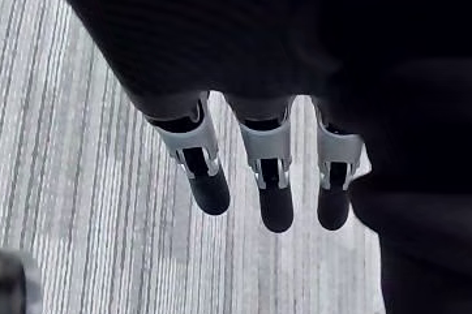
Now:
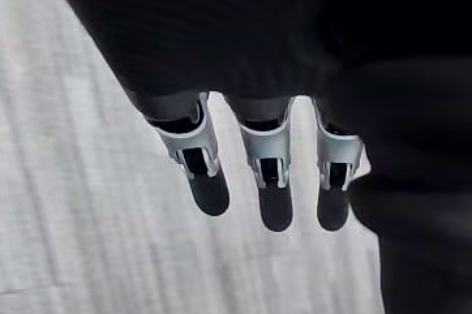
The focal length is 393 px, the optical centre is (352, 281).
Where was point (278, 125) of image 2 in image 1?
on the gripper
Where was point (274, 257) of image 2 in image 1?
out of view
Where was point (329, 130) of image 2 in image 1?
on the gripper
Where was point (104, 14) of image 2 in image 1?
on the gripper
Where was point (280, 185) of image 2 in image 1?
on the gripper
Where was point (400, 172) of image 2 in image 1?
on the gripper
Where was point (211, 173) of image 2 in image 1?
on the gripper
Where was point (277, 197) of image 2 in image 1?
on the gripper
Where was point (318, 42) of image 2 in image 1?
on the gripper
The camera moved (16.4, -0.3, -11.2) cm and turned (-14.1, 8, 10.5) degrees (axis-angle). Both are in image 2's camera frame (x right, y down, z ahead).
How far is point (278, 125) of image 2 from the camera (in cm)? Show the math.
Same point in image 1: it moves with the camera, so can't triangulate
Depth by eye ≈ 14.0 cm
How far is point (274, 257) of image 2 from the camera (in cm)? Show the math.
Same point in image 1: out of view, so can't triangulate
Depth by eye ≈ 76.1 cm
